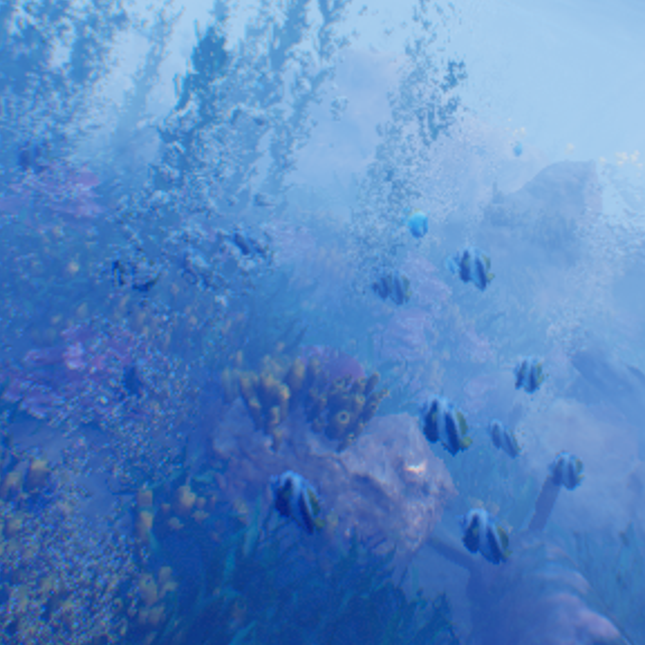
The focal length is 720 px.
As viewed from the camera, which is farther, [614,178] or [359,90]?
[614,178]

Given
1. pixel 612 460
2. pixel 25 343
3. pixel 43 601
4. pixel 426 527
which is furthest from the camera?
pixel 612 460

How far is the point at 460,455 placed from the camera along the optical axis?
39.9ft

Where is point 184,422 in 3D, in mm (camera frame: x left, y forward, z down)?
(1600, 9827, 1115)

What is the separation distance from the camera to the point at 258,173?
27.3 m

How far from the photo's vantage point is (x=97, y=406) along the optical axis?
9.13 metres

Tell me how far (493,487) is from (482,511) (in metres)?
4.80

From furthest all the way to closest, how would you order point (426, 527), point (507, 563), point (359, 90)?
point (359, 90) → point (426, 527) → point (507, 563)

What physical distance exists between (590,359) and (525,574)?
6.82m

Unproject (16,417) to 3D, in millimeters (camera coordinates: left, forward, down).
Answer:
(3355, 9361, 936)

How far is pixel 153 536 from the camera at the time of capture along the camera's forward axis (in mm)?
7867

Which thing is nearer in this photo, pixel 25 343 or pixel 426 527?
pixel 426 527

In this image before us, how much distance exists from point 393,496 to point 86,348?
398 cm

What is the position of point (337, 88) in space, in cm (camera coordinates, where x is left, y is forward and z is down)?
(-59, 2756, -931)

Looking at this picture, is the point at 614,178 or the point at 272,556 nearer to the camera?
the point at 272,556

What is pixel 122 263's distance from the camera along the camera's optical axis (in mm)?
6863

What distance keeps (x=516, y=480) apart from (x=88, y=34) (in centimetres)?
1054

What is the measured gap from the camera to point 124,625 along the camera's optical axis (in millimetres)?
7071

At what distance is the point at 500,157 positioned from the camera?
1144 inches

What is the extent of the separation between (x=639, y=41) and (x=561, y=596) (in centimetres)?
4726

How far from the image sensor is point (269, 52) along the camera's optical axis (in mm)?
15440

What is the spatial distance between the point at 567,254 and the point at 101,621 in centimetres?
1577

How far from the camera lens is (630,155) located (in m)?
36.6
